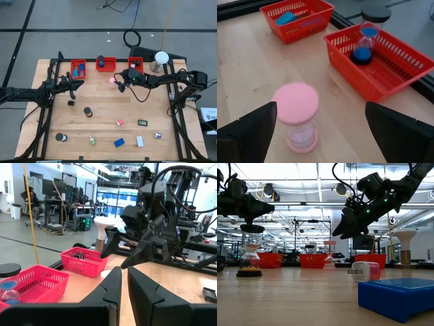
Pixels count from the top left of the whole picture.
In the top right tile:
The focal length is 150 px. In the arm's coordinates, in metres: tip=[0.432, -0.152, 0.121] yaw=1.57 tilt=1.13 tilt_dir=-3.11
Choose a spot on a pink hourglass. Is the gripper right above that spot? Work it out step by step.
Pink hourglass: pixel (296, 115)
Where the gripper would land: (321, 157)
Offset right in the picture ≈ -0.021 m
Offset up in the picture ≈ 0.005 m
Picture right, in the arm's axes = (cos(yaw), sin(yaw)) = (cos(1.57), sin(1.57)) = (0.001, 1.000)
Picture up, in the arm's axes = (-sin(yaw), cos(yaw)) = (-1.000, 0.001)
Move = offset right · picture right + offset up · picture up = -0.021 · (0.001, 1.000) + 0.005 · (-1.000, 0.001) = (-0.005, -0.021) m
Target = tip + move = (0.432, -0.152) + (-0.005, -0.021) = (0.427, -0.173) m
Length of the move = √((-0.005)² + (-0.021)²) = 0.022 m
Lined up (within 0.02 m)? 0.022 ≥ 0.02, so no
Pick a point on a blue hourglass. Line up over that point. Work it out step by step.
Blue hourglass: pixel (363, 41)
Where the gripper would land: (321, 157)
Offset right in the picture ≈ 0.092 m
Offset up in the picture ≈ 0.184 m
Picture right, in the arm's axes = (cos(yaw), sin(yaw)) = (cos(1.57), sin(1.57)) = (0.001, 1.000)
Picture up, in the arm's axes = (-sin(yaw), cos(yaw)) = (-1.000, 0.001)
Move = offset right · picture right + offset up · picture up = 0.092 · (0.001, 1.000) + 0.184 · (-1.000, 0.001) = (-0.184, 0.092) m
Target = tip + move = (0.432, -0.152) + (-0.184, 0.092) = (0.248, -0.060) m
Length of the move = √((-0.184)² + 0.092²) = 0.206 m
Lined up already (within 0.02 m)? 0.206 ≥ 0.02, so no
